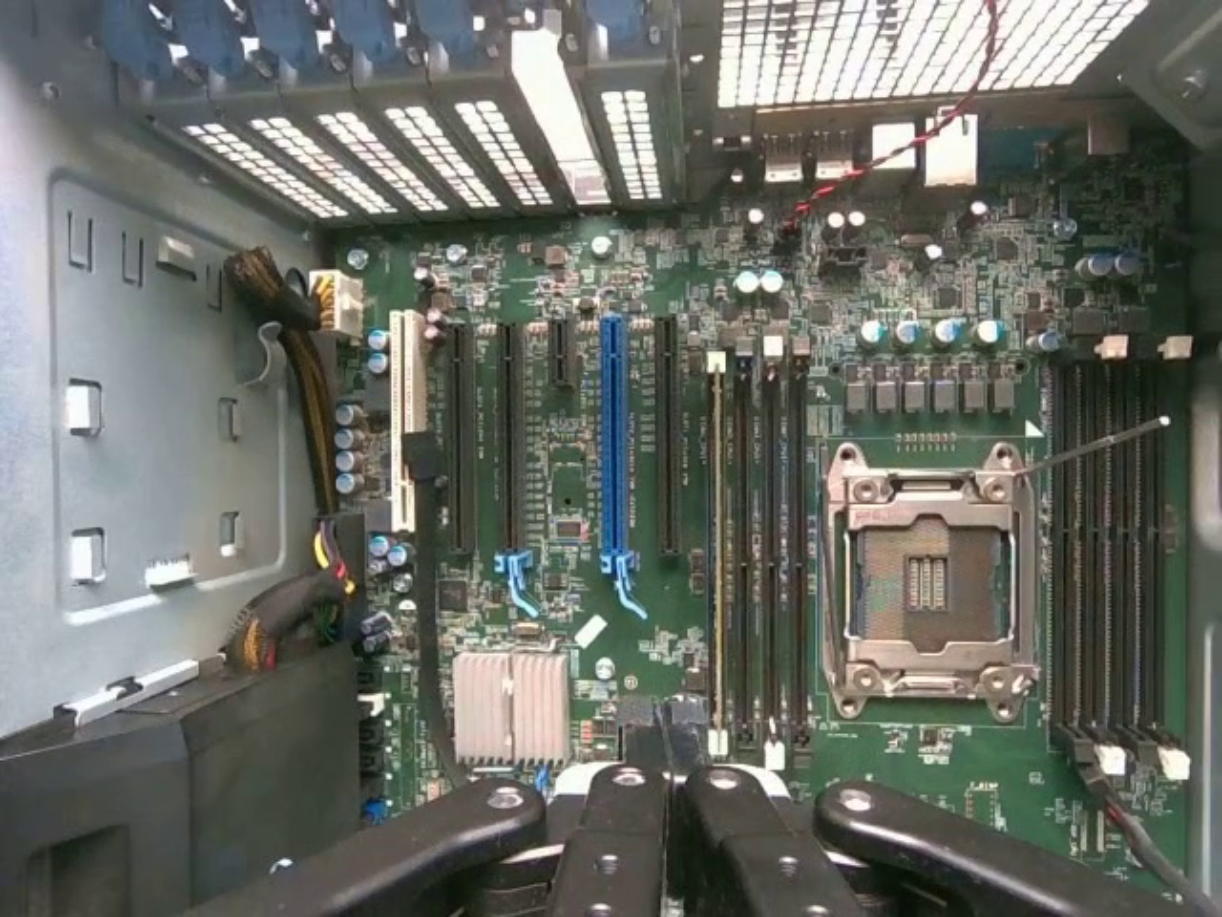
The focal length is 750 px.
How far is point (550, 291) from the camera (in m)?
0.297
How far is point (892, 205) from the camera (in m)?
0.280
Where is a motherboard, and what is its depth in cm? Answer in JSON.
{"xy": [745, 438], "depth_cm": 28.4}
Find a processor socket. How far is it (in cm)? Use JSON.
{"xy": [930, 562], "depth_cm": 27.8}
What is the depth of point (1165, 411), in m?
0.268
